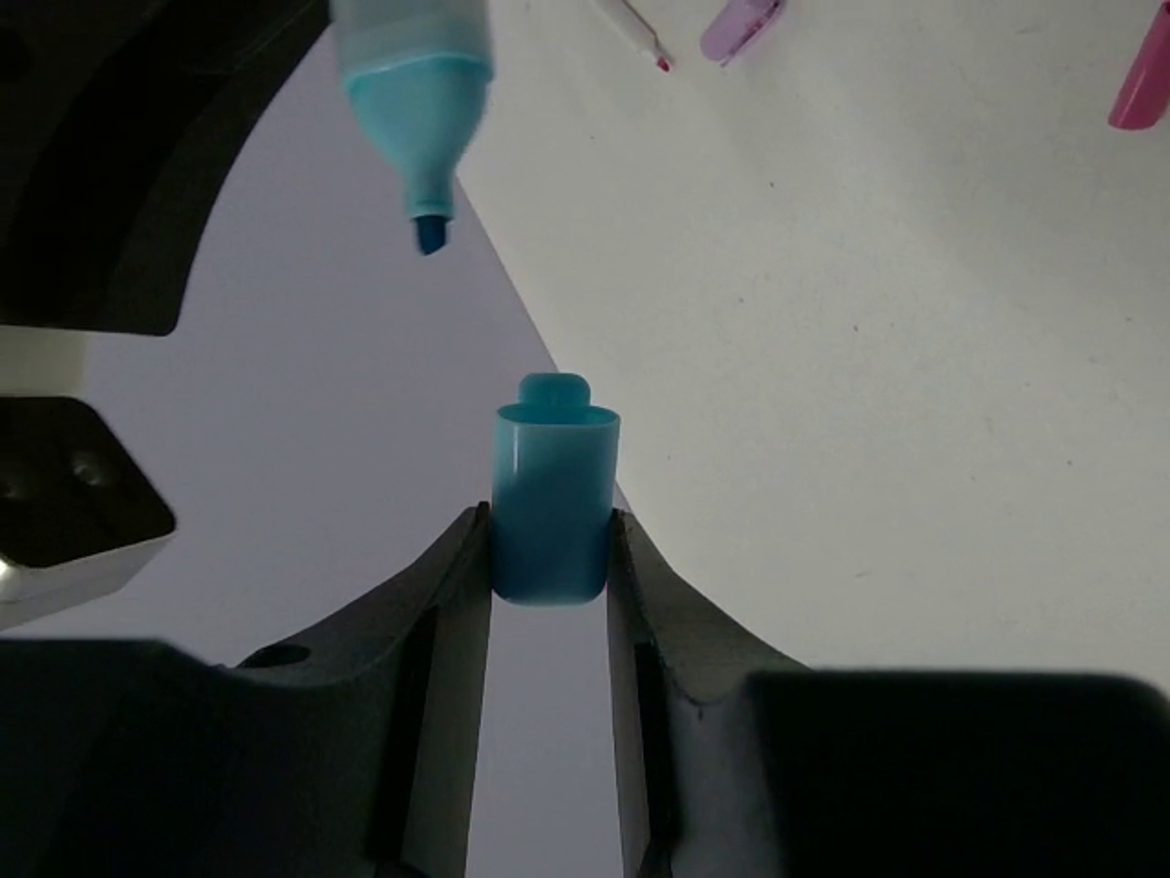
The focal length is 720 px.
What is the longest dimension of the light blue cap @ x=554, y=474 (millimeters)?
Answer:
I'd put the light blue cap @ x=554, y=474 at 44 mm.
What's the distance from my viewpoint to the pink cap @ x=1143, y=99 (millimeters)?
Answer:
Looks like 203 mm.
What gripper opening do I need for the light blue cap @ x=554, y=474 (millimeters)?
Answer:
I'd say 22 mm.
